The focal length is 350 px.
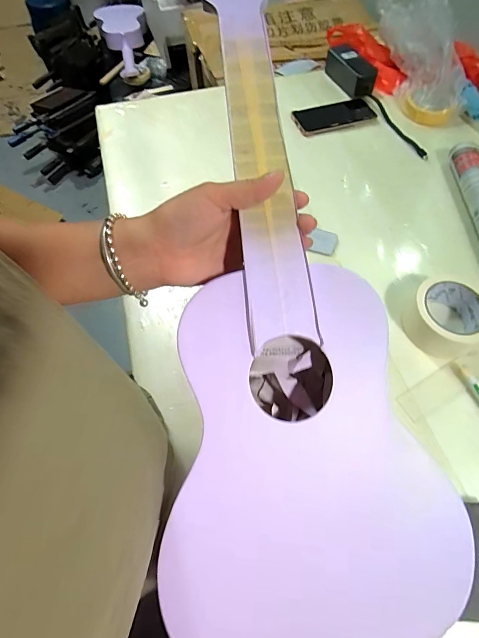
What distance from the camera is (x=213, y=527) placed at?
241mm

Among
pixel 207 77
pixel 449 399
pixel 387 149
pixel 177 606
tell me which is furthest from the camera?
pixel 207 77

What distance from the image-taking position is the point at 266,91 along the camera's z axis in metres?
0.263

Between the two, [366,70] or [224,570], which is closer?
[224,570]

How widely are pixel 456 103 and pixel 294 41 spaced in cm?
48.1

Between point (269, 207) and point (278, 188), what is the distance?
1.5 cm

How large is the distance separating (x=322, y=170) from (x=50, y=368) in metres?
0.619

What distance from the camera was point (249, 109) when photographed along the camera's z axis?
262mm

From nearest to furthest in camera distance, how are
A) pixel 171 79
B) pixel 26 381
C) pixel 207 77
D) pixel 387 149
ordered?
1. pixel 26 381
2. pixel 387 149
3. pixel 207 77
4. pixel 171 79

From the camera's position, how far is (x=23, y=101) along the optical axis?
84.78 inches

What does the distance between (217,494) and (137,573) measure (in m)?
0.072

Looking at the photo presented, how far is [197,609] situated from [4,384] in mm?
194

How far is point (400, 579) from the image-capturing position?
234 mm

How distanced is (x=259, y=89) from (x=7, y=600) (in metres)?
0.317

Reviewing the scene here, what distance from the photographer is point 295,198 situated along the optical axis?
25.8cm

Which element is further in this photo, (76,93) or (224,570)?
(76,93)

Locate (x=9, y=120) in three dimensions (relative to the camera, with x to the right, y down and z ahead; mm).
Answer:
(-1283, -1122, 2026)

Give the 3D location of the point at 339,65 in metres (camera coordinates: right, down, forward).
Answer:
(0.217, -0.548, 0.726)

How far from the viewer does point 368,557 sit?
241 mm

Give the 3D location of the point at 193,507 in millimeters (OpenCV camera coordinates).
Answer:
(-30, 126, 240)

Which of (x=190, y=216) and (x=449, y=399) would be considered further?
(x=449, y=399)

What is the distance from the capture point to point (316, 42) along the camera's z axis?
865 millimetres

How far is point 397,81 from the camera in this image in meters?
0.701
